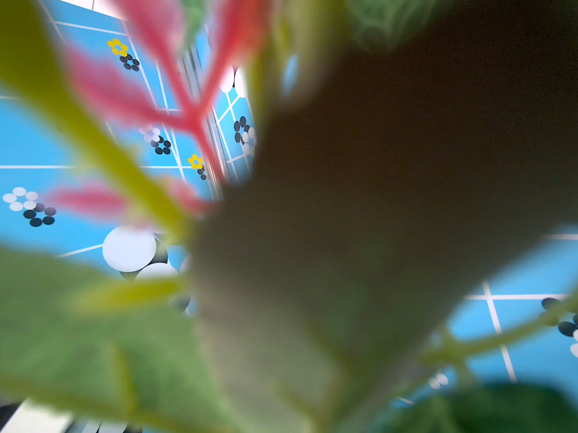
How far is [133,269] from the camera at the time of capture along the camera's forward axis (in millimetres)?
450

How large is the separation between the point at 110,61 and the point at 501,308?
2.397ft

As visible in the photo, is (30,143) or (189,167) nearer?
(30,143)

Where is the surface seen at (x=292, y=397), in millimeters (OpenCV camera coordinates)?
(1, 50, 73)

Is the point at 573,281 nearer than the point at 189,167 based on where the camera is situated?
Yes

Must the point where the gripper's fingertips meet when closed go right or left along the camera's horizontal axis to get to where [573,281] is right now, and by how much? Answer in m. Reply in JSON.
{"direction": "right", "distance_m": 0.272}

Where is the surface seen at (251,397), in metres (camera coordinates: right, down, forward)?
(-0.011, 0.053, 0.077)

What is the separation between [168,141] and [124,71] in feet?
0.461

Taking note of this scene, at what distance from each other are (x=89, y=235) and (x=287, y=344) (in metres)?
0.469

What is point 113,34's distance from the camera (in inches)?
19.37

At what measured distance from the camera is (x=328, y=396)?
74 millimetres

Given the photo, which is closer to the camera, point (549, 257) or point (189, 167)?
point (549, 257)

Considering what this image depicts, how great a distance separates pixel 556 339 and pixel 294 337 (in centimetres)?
32.8

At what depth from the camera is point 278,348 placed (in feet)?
0.256

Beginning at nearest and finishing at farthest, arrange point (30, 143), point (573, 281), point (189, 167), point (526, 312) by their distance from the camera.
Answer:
point (573, 281) < point (526, 312) < point (30, 143) < point (189, 167)

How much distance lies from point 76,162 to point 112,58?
21.6 cm

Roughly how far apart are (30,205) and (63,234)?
0.054m

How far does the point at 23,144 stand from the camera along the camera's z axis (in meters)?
0.371

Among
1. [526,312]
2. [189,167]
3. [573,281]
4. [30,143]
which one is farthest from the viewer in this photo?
[189,167]

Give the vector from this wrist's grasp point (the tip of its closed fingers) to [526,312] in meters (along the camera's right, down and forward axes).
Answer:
(0.251, 0.048, 0.157)

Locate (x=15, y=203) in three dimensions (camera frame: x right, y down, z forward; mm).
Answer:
(-390, -17, 359)

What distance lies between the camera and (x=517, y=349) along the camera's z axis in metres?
0.263

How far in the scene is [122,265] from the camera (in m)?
0.439

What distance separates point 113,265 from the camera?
0.429 meters

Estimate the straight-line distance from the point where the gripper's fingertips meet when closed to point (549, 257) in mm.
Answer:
290

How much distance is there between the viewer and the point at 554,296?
0.776ft

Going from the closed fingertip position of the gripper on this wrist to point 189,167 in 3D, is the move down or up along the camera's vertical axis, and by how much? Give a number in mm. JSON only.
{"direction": "up", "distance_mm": 160}
